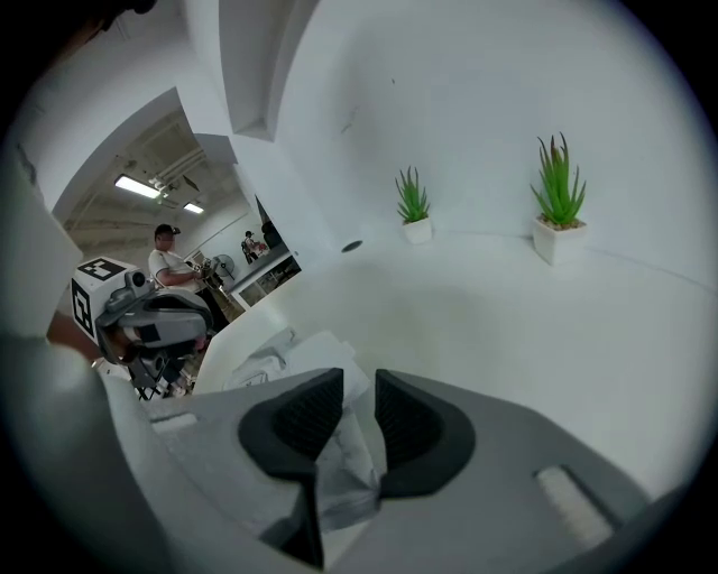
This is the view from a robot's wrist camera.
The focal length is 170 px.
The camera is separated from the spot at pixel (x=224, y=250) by 4537 mm.
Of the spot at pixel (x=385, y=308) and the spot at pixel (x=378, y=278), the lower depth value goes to the spot at pixel (x=385, y=308).
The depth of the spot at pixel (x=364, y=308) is 238 mm.
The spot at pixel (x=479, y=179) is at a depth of 190 mm.
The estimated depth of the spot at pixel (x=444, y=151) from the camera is 202 mm.
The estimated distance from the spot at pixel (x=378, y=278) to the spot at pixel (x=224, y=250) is 6208 mm.
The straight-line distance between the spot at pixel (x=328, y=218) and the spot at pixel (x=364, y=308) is 634 mm.
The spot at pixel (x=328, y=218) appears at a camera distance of 743 mm.
